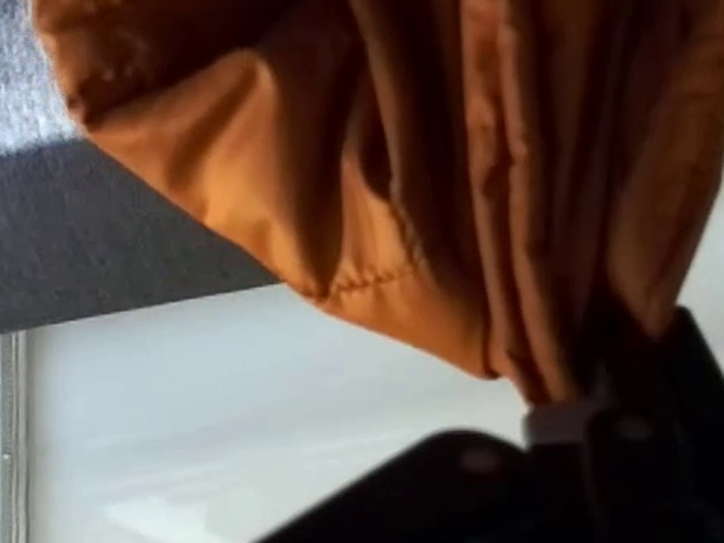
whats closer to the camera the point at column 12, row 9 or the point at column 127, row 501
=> the point at column 12, row 9
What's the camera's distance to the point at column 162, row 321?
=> ~1.193 m
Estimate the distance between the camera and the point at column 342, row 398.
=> ~1.116 m
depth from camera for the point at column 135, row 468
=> ~1.139 m
